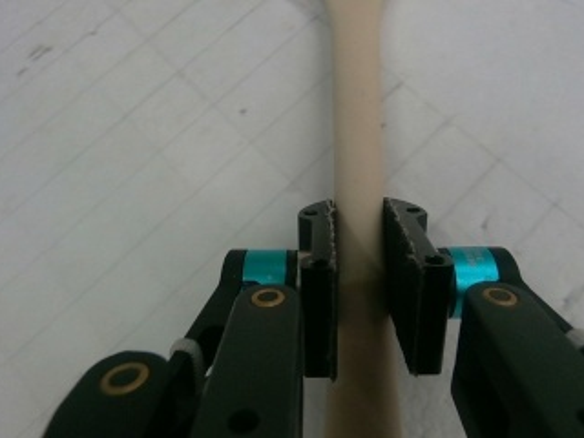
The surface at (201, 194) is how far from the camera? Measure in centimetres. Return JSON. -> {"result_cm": 12.2}
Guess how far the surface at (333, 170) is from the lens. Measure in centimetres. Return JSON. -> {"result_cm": 11.5}
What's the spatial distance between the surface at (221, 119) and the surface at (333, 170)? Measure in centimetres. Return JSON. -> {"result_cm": 4.1}
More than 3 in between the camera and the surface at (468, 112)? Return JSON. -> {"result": true}
